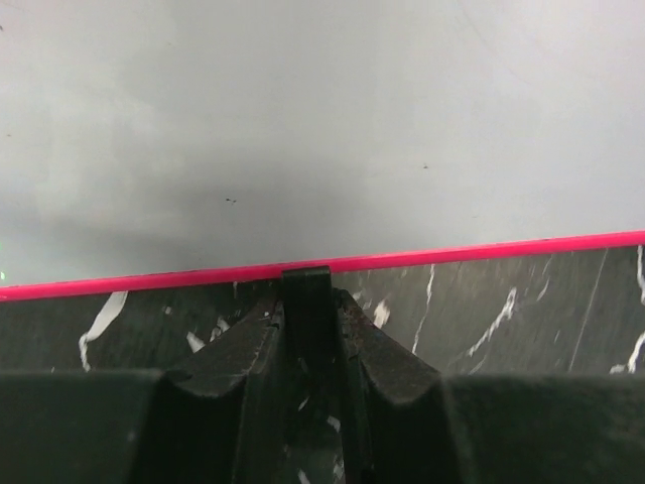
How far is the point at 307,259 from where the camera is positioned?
152 millimetres

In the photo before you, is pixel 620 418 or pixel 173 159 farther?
pixel 173 159

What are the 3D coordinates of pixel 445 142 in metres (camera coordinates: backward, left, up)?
(-0.151, -0.043, 0.034)

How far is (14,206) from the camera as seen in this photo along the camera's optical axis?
0.150m

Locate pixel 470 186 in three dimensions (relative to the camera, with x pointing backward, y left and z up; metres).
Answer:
(-0.152, -0.051, 0.019)

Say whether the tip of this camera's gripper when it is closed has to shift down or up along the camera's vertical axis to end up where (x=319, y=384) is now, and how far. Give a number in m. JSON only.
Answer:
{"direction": "down", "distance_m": 0.030}

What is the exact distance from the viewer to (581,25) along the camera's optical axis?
5.97 inches

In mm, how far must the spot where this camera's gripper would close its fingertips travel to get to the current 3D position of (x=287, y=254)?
17

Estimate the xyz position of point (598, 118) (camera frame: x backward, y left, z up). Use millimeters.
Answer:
(-151, -96, 43)

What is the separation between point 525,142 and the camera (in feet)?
0.497

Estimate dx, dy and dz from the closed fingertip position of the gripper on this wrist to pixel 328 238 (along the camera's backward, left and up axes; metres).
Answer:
(-0.002, -0.006, 0.020)

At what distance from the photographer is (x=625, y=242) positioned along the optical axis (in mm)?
155

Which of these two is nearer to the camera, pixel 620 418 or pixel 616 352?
pixel 620 418

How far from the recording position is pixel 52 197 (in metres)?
0.150

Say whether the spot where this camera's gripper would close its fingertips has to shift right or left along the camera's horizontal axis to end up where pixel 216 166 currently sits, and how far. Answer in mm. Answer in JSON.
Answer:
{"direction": "left", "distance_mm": 33}

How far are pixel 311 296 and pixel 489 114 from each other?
0.088 meters

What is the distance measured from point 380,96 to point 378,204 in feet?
0.121

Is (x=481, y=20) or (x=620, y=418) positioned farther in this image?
(x=481, y=20)

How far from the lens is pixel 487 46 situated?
15.1 cm

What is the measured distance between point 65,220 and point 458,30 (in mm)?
152

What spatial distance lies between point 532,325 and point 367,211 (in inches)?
2.80

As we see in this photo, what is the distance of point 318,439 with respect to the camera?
15.0cm

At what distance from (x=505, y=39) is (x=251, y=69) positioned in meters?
0.088

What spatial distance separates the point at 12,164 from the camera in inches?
5.88

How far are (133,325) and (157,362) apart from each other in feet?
0.051
